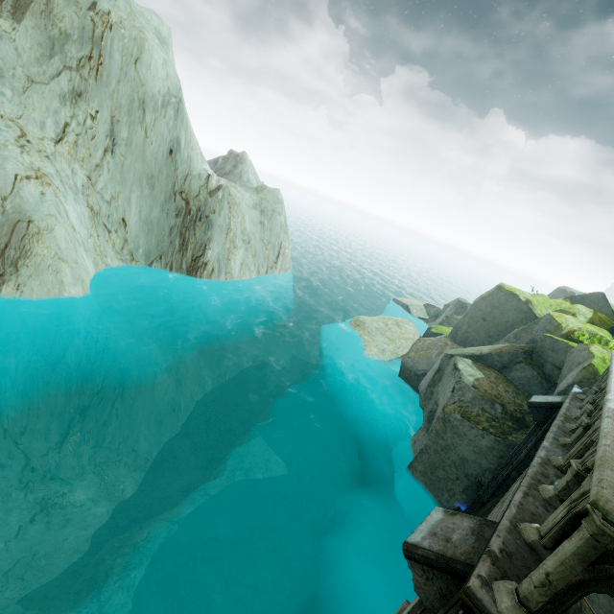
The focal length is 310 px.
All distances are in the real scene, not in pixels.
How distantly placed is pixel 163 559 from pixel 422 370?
44.8 ft

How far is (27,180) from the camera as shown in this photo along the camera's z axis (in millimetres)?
12820

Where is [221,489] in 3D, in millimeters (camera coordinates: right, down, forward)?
(-3452, 7348, 12344)

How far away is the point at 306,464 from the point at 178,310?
1222cm

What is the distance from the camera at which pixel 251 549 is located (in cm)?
1076

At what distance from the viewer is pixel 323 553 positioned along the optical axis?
11.2 meters

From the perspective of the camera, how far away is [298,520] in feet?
40.2

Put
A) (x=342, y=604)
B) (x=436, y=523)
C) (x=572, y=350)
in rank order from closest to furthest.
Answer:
(x=436, y=523) → (x=342, y=604) → (x=572, y=350)

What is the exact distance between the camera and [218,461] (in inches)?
743

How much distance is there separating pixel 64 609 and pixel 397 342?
19.6m

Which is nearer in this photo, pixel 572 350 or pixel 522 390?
pixel 572 350

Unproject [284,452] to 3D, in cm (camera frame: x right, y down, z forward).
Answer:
(-110, 709, 1498)

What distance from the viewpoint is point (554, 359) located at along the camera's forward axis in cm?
1112

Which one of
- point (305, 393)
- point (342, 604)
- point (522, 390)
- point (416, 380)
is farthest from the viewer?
point (305, 393)

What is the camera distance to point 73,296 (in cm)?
1384

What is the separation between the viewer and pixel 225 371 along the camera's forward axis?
2258 centimetres

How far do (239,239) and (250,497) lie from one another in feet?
53.3

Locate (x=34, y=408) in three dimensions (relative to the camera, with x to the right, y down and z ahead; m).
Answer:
(-11.84, 4.39, 13.32)

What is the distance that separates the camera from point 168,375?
695 inches

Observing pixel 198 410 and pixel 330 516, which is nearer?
pixel 330 516

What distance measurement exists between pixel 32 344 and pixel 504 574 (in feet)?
54.7

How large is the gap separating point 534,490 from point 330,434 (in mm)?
14325

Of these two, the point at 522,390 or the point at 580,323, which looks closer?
the point at 522,390
